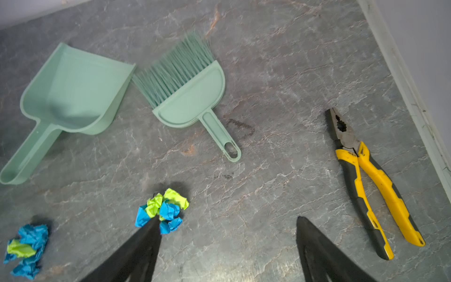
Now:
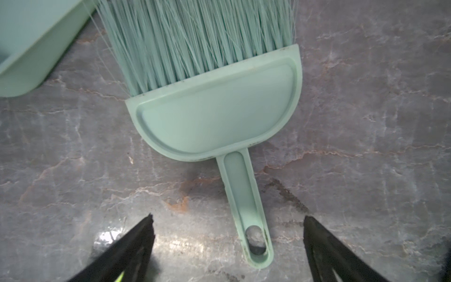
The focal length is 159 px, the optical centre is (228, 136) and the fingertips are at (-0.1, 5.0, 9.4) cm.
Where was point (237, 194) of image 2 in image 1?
[214, 131]
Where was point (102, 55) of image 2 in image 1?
[136, 99]
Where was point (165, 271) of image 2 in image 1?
[192, 188]
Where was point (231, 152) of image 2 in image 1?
[204, 113]
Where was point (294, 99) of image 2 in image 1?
[223, 81]
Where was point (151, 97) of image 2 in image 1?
[162, 105]
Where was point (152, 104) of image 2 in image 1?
[164, 108]
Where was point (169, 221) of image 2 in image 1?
[187, 160]
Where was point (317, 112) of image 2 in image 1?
[237, 82]
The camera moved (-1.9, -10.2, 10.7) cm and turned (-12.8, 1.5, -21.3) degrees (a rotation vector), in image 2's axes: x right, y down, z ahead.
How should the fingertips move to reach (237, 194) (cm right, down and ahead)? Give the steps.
In image 1: (214, 131)
Lens distortion: small
Corrected for the turn = (214, 131) rotated by (12.8, -1.5, 21.3) degrees = (219, 90)
Parallax in y = 90 − 194 = -104 px
Pixels from centre = 90 − 136 = -46 px
Depth = (focal length × move down − pixels from centre × move ahead) / parallax = (159 × (-10.2) − (-46) × 10.7) / (-104) = (-1621.8 − (-492.2)) / (-104) = -1129.6 / (-104) = 10.9 cm
Right of the camera ≈ 0.6 cm
Down from the camera ≈ 3.8 cm
Offset = (right, down, depth) − fingertips = (0.6, 3.8, 10.9) − (-0.1, 5.0, 9.4) = (0.7, -1.2, 1.5) cm
Between the fingers? no
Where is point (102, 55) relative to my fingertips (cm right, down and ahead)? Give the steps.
In image 1: (136, 99)
Lens distortion: small
Corrected for the turn = (136, 99) rotated by (12.8, -1.5, 21.3) degrees = (149, 22)
Parallax in x = 149 − 102 = 47 px
Pixels from centre = 149 − 228 = -79 px
Depth = (focal length × move right − pixels from centre × move ahead) / parallax = (159 × (-1.9) − (-79) × 10.7) / 47 = (-302.1 − (-845.3)) / 47 = 543.2 / 47 = 11.6 cm
Right of the camera ≈ -9.2 cm
Down from the camera ≈ -5.5 cm
Offset = (right, down, depth) − fingertips = (-9.2, -5.5, 11.6) − (-0.1, 5.0, 9.4) = (-9.1, -10.5, 2.2) cm
Between the fingers? no
